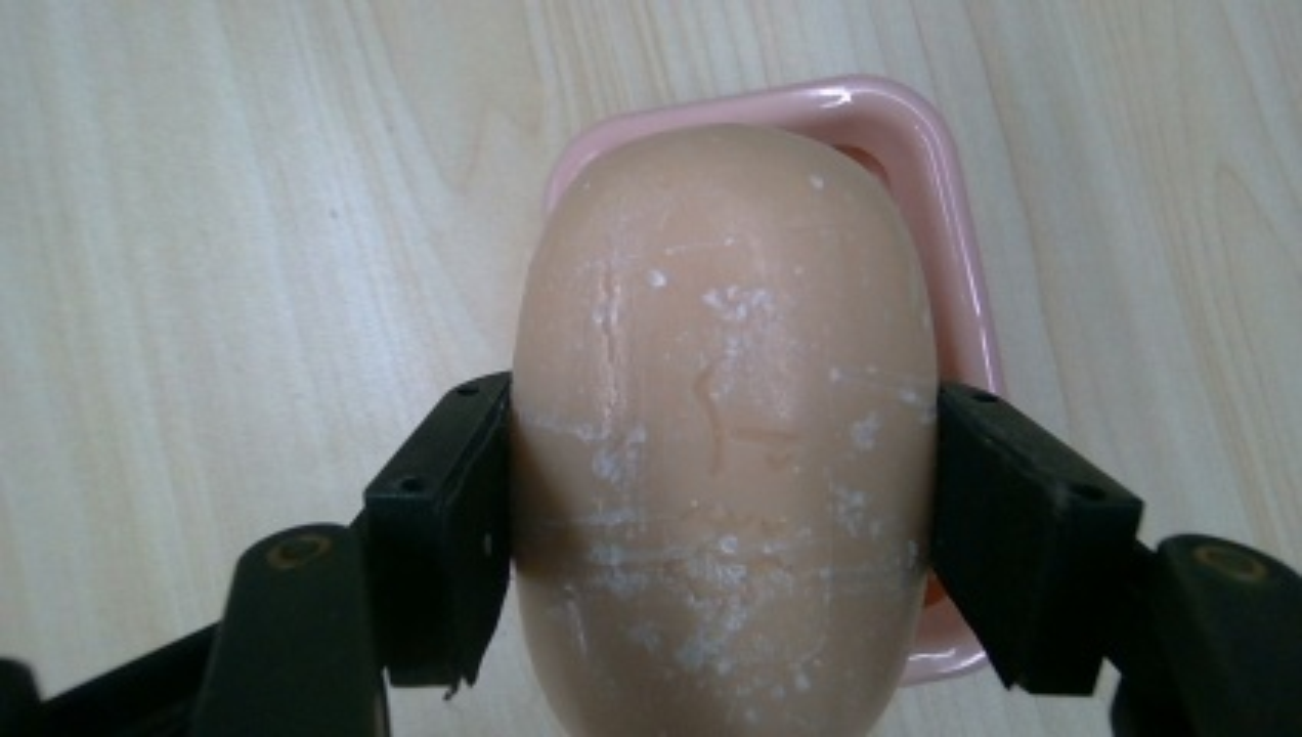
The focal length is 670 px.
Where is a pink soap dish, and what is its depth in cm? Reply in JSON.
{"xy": [922, 145], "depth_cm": 13.5}
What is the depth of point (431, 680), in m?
0.071
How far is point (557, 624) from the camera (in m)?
0.080
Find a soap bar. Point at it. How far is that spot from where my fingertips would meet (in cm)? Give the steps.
Where the fingertips would meet: at (702, 406), depth ≈ 11.2 cm
Soap bar: at (723, 446), depth ≈ 7.4 cm
Ahead = object depth - fingertip depth = 7.4 - 11.2 = -3.8 cm
Right of the fingertips ≈ -0.1 cm
Down from the fingertips ≈ 0.2 cm
Distance = √(ahead² + right² + down²) = √((-3.8)² + (-0.1)² + 0.2²) = 3.8 cm
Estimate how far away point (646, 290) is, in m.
0.076
